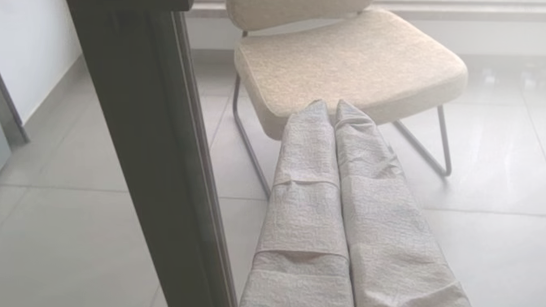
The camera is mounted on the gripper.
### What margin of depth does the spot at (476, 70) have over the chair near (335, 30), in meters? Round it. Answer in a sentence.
The difference in camera distance, the spot at (476, 70) minus the chair near (335, 30), is 0.3 metres.

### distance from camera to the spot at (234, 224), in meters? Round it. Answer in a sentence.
The depth of the spot at (234, 224) is 1.6 metres.

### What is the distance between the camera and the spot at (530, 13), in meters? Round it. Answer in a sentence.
From the lens, the spot at (530, 13) is about 1.9 metres away.

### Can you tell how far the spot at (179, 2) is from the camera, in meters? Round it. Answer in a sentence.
The distance from the camera to the spot at (179, 2) is 0.4 metres.

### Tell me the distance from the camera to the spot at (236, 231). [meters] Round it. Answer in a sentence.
Looking through the camera, the spot at (236, 231) is about 1.6 metres away.

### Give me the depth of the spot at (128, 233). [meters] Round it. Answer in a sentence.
The spot at (128, 233) has a depth from the camera of 1.6 metres.

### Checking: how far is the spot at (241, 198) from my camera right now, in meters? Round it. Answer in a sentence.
The depth of the spot at (241, 198) is 1.7 metres.

